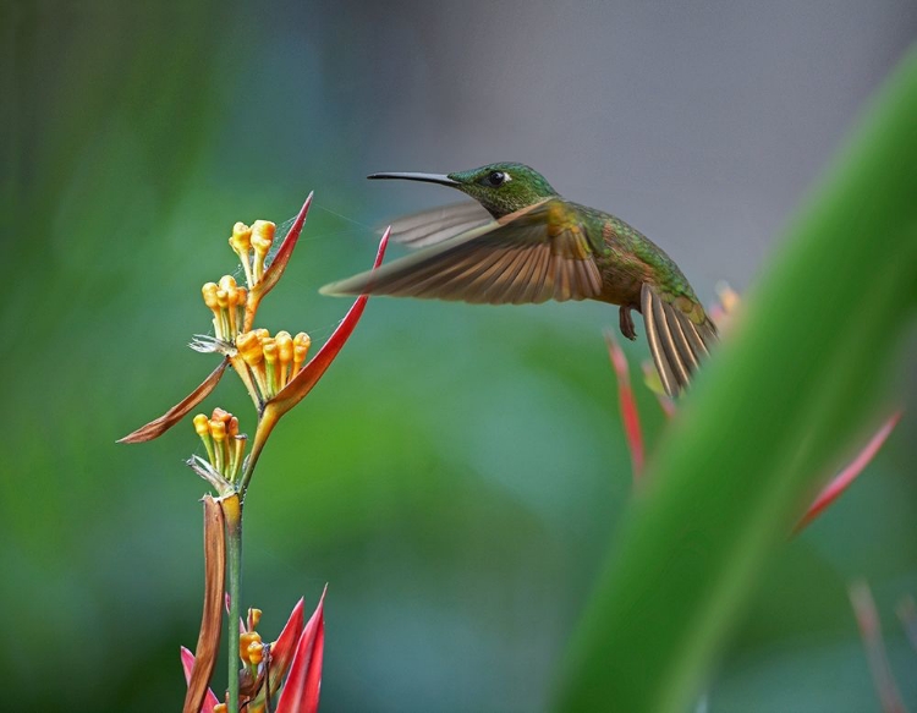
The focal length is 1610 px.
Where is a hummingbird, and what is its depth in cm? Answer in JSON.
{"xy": [541, 262], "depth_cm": 45.1}
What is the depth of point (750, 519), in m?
0.246
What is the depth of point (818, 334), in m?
0.240
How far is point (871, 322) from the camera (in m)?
0.240
